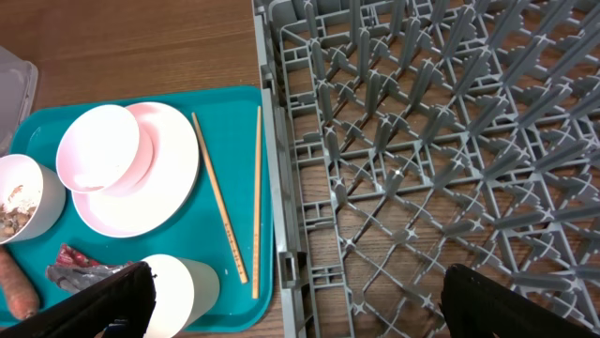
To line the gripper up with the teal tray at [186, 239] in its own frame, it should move 14cm to the left and 17cm down.
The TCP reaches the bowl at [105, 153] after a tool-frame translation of 28cm to the left, 9cm down and 33cm forward.
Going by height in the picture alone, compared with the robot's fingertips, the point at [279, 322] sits lower.
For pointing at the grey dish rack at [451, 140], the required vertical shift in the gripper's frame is down.
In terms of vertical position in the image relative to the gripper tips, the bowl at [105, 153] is further up.
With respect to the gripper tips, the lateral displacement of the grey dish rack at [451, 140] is 17cm to the right.
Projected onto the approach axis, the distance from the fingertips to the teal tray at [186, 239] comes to 23cm.
